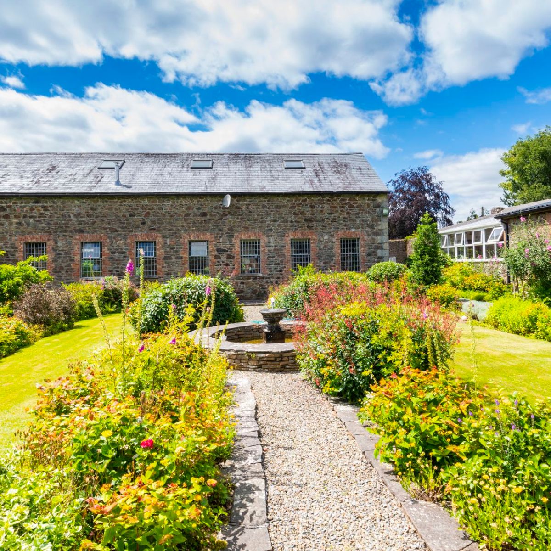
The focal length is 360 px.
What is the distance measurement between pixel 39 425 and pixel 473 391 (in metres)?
3.79

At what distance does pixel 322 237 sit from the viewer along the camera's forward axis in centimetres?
1565

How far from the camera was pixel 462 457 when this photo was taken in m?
2.56

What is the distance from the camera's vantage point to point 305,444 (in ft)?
12.3

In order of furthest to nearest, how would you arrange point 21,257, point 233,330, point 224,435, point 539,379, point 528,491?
point 21,257
point 233,330
point 539,379
point 224,435
point 528,491

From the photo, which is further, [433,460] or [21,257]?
[21,257]

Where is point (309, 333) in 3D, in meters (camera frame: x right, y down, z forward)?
(0.50, 0.84, 5.29)

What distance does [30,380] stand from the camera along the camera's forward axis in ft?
18.8

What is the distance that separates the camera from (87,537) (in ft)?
6.88

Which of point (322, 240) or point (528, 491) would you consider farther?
point (322, 240)

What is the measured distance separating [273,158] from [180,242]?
6478 millimetres

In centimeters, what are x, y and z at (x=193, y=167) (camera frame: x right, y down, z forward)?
(-383, -503, 1692)

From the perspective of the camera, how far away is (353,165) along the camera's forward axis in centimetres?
1744

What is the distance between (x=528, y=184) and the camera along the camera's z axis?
32156mm

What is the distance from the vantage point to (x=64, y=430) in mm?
2545

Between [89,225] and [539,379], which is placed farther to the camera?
[89,225]

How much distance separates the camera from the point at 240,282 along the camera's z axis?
611 inches

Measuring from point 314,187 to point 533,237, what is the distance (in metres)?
8.21

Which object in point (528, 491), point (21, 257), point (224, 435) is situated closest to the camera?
point (528, 491)

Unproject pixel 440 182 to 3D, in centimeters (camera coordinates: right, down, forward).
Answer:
(1421, -799, 3123)

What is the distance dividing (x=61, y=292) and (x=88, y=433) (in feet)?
33.4

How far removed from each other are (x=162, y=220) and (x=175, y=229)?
2.23 ft

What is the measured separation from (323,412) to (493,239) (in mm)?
17002
